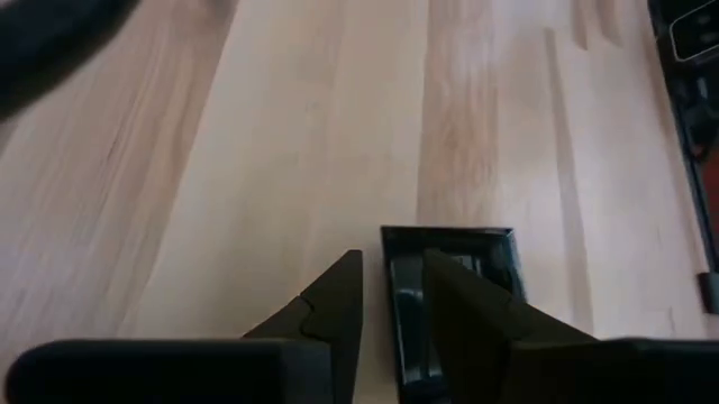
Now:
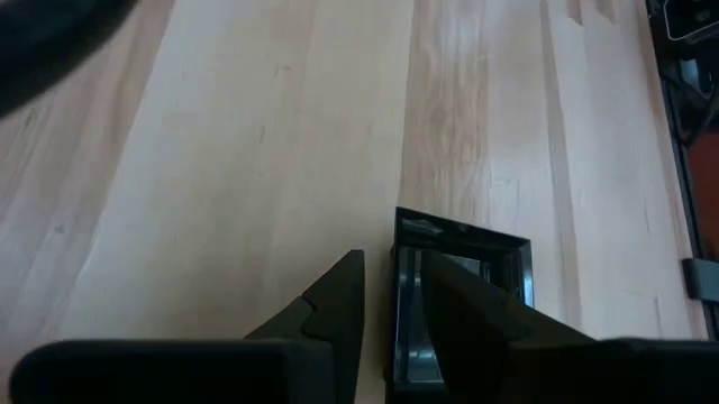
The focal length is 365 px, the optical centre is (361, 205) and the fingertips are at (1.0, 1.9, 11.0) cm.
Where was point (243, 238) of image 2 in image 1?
[279, 251]
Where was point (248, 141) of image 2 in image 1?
[284, 169]
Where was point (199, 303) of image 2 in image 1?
[242, 305]
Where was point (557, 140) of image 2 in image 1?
[566, 160]
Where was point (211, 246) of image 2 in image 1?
[253, 258]
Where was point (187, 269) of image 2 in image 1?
[233, 278]
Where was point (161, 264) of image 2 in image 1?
[212, 273]
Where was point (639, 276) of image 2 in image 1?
[652, 289]
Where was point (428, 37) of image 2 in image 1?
[441, 70]
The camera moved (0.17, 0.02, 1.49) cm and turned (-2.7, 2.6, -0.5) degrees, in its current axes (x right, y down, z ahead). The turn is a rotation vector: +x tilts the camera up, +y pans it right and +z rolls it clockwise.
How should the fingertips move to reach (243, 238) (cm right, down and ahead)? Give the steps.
In image 1: (279, 251)
Lens distortion: small
With the camera's turn undone = (279, 251) rotated by (2.7, -2.6, 0.5) degrees = (262, 233)
Parallax in x = 262 - 243 = 19 px
Pixels from centre = 262 - 361 = -99 px
Depth = (focal length * move right - pixels from centre * move ahead) / parallax = (365 * 0.17 - (-99) * 1.49) / 19 = (62.05 - (-147.51)) / 19 = 209.56 / 19 = 11.0 cm
Right of the camera = (x - centre x) * depth / focal length = (243 - 361) * 11.0 / 365 = -3.6 cm
Down from the camera = (y - centre y) * depth / focal length = (238 - 205) * 11.0 / 365 = 1.0 cm
Offset = (right, down, depth) - fingertips = (-3.6, 1.0, 11.0) - (1.0, 1.9, 11.0) = (-4.6, -0.9, 0.0) cm
Is that point where the fingertips would close? maybe
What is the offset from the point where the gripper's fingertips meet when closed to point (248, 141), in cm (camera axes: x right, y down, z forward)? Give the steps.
In image 1: (284, 169)
Lens distortion: small
With the camera's turn undone = (284, 169) rotated by (2.7, -2.6, 0.5) degrees = (266, 150)
Parallax in x = 266 - 248 = 18 px
Pixels from centre = 266 - 361 = -95 px
Depth = (focal length * move right - pixels from centre * move ahead) / parallax = (365 * 0.17 - (-95) * 1.49) / 18 = (62.05 - (-141.55)) / 18 = 203.6 / 18 = 11.3 cm
Right of the camera = (x - centre x) * depth / focal length = (248 - 361) * 11.3 / 365 = -3.5 cm
Down from the camera = (y - centre y) * depth / focal length = (141 - 205) * 11.3 / 365 = -2.0 cm
Offset = (right, down, depth) - fingertips = (-3.5, -2.0, 11.3) - (1.0, 1.9, 11.0) = (-4.5, -3.9, 0.3) cm
Is that point where the fingertips would close? no
